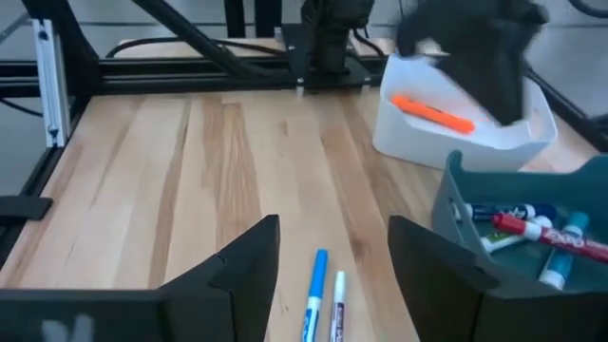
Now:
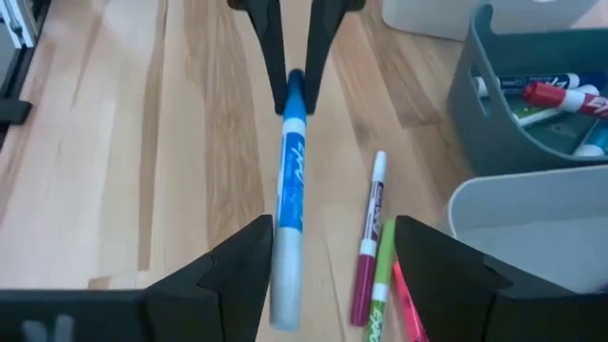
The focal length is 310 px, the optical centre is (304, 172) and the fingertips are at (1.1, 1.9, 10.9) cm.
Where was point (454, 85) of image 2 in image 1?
[434, 209]
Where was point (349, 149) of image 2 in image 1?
[346, 264]
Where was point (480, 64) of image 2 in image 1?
[453, 195]
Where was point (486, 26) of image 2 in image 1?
[457, 166]
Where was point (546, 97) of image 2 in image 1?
[510, 226]
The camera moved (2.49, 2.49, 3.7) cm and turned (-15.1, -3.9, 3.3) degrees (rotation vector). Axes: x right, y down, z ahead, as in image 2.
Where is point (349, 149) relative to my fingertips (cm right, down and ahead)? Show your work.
In image 1: (346, 264)
Lens distortion: small
Without the rotation = (346, 264) rotated by (15.1, 3.9, -3.3) degrees = (368, 177)
Shift in y = 177 - 149 = 28 px
Pixels from centre = 177 - 172 = 5 px
Depth = (focal length × move down - pixels from centre × move ahead) / shift = (310 × 2.49 - 5 × 3.7) / 28 = (771.9 - 18.5) / 28 = 753.4 / 28 = 26.9 cm
Right of the camera = (x - centre x) × depth / focal length = (349 - 304) × 26.9 / 310 = 3.9 cm
Down from the camera = (y - centre y) × depth / focal length = (149 - 172) × 26.9 / 310 = -2.0 cm
From the fingertips = (right, down, depth) - fingertips = (3.9, -2.0, 26.9) - (1.1, 1.9, 10.9) = (2.8, -3.9, 16.0) cm
Between the fingers? no
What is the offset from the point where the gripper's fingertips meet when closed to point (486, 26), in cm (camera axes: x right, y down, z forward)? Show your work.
In image 1: (457, 166)
Lens distortion: small
Without the rotation = (457, 166) rotated by (15.1, 3.9, -3.3) degrees = (489, 70)
Shift in y = 70 - 26 = 44 px
Pixels from centre = 70 - 172 = -102 px
Depth = (focal length × move down - pixels from centre × move ahead) / shift = (310 × 2.49 - (-102) × 3.7) / 44 = (771.9 - (-377.4)) / 44 = 1149.3 / 44 = 26.1 cm
Right of the camera ≈ 15.5 cm
Down from the camera ≈ -12.5 cm
From the fingertips = (right, down, depth) - fingertips = (15.5, -12.5, 26.1) - (1.1, 1.9, 10.9) = (14.4, -14.4, 15.2) cm
Between the fingers? no
